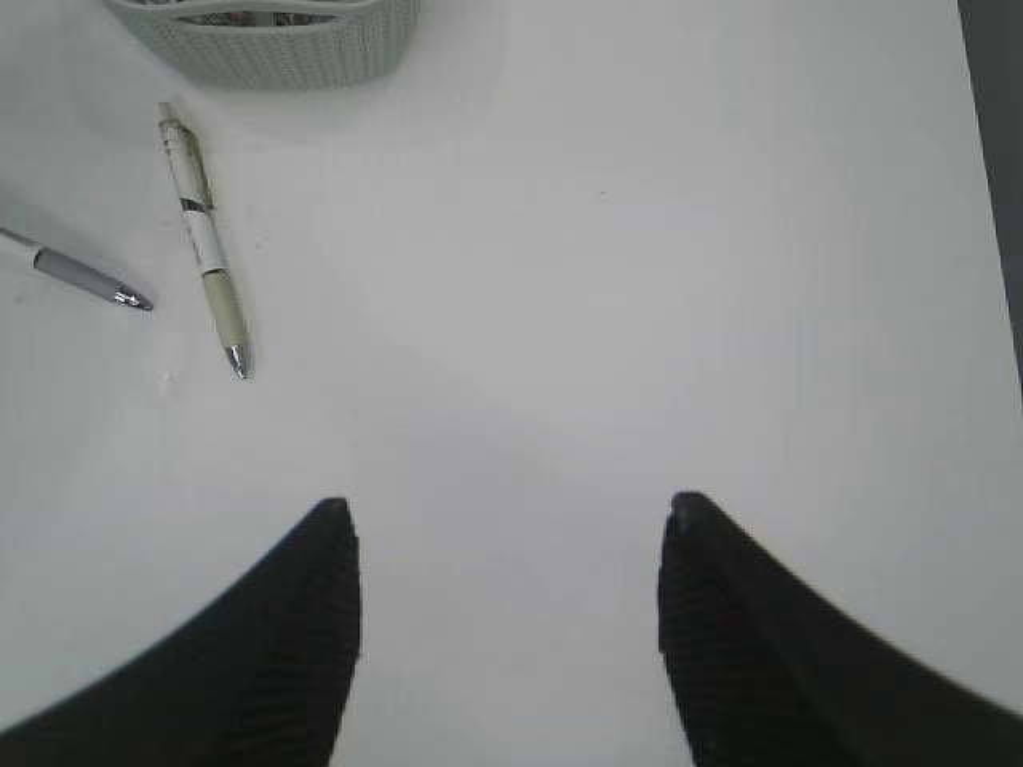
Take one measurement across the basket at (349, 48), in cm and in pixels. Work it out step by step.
Real size ≈ 12.1 cm
Edges: (147, 44), (406, 44)
Apparent size = 406 - 147 = 259 px
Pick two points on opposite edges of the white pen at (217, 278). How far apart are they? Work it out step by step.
Real size ≈ 15.1 cm
Edges: (170, 104), (245, 378)
Apparent size = √((245 - 170)² + (378 - 104)²) = 284 px
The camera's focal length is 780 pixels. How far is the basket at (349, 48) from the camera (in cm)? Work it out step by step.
Distance from the camera = focal length · real size / apparent size = 780 · 12.1 / 259 = 36.4 cm
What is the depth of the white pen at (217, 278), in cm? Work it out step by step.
Distance from the camera = focal length · real size / apparent size = 780 · 15.1 / 284 = 41.5 cm
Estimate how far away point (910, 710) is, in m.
0.07
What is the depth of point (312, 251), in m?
0.41
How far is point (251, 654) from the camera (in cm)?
7.7
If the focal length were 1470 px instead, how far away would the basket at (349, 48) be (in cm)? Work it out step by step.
Distance from the camera = focal length · real size / apparent size = 1470 · 12.1 / 259 = 68.7 cm
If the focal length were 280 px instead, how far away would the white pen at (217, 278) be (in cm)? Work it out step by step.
Distance from the camera = focal length · real size / apparent size = 280 · 15.1 / 284 = 14.9 cm
